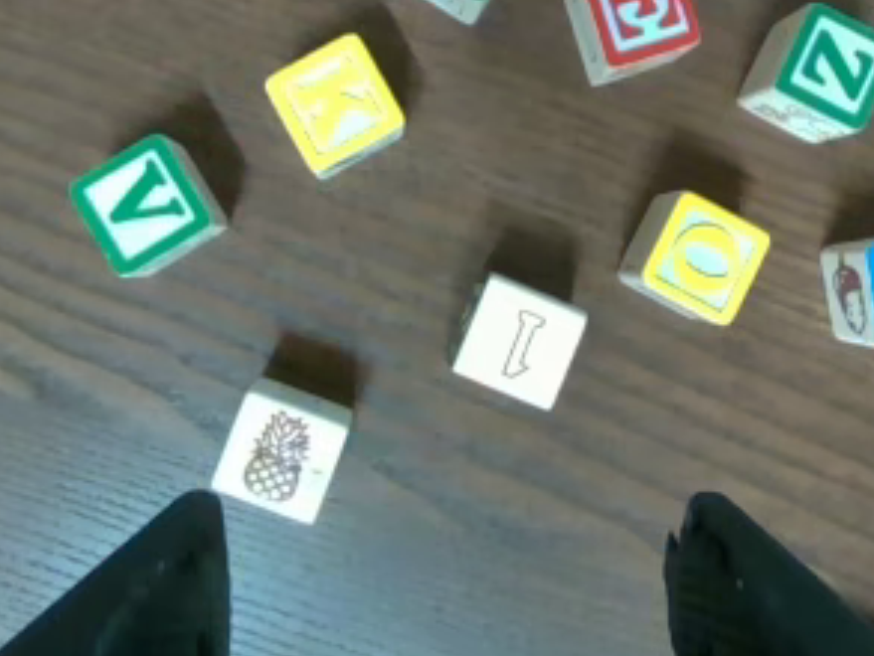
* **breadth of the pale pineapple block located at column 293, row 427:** 29 millimetres.
